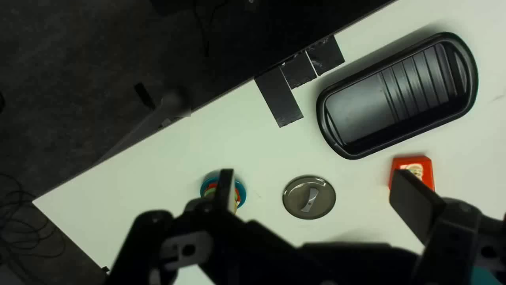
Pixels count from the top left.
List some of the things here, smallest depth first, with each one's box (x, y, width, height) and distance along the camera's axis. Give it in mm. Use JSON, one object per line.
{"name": "black tray", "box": [317, 32, 161, 127], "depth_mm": 495}
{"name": "gray pot lid", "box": [283, 175, 53, 44], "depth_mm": 617}

